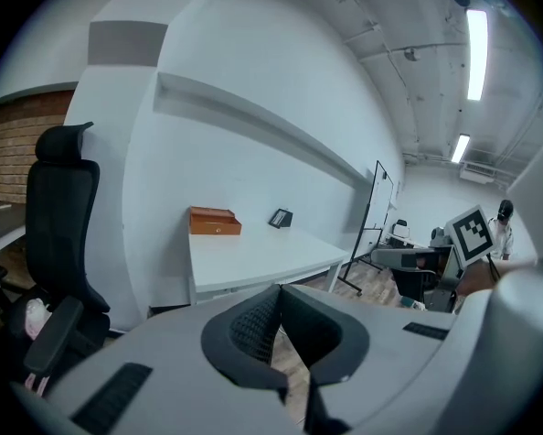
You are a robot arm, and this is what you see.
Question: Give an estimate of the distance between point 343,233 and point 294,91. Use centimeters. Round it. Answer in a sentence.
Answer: The distance separating point 343,233 and point 294,91 is roughly 204 cm.

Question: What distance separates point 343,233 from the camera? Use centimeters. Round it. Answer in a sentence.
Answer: The range from the camera to point 343,233 is 209 cm.

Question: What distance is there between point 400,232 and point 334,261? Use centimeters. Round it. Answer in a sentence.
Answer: The straight-line distance between point 400,232 and point 334,261 is 379 cm.

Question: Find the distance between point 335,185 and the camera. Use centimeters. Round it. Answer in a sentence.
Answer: The camera sees point 335,185 at a depth of 163 cm.

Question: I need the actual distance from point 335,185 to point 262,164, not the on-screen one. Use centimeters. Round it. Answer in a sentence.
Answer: From point 335,185 to point 262,164 it is 106 cm.

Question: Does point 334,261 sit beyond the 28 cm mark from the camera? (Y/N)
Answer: Y

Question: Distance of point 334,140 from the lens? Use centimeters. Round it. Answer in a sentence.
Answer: Seen from the camera, point 334,140 lies at a depth of 119 cm.

